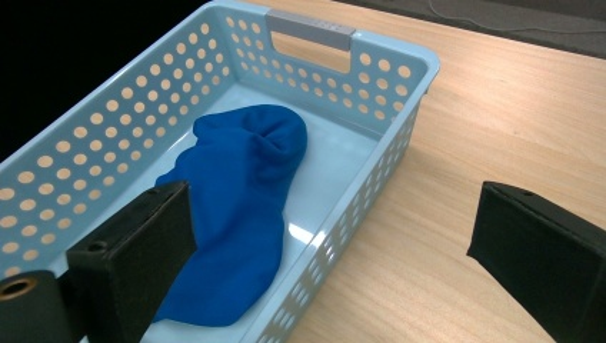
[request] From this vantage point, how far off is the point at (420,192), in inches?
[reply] Roughly 9.1 in
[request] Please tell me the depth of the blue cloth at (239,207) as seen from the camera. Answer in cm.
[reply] Roughly 20.2 cm
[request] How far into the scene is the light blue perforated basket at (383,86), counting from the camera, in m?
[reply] Roughly 0.226 m
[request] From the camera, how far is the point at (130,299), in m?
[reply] Roughly 0.063 m
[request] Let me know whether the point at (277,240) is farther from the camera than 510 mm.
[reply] No
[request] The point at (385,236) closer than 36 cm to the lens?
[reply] Yes
